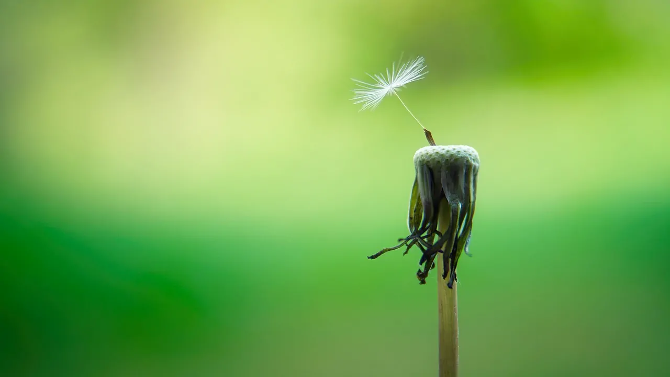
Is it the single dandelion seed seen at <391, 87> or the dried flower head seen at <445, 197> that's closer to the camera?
dried flower head
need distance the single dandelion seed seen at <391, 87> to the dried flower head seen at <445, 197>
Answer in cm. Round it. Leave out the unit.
3
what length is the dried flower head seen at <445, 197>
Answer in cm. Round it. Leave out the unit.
2
